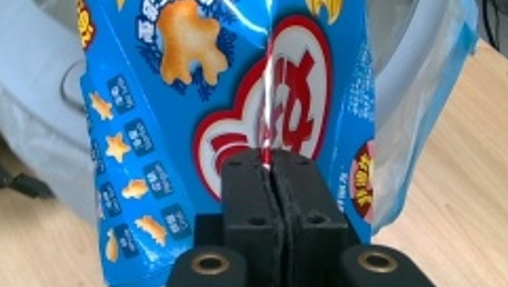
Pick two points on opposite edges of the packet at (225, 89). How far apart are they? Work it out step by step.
True size ≈ 9.1 cm
Endpoints: (86, 98), (374, 80)
Apparent size = √((374 − 86)² + (98 − 80)²) = 289 px
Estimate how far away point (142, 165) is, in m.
0.134
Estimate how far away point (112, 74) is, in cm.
13.5
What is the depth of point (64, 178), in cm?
20.5
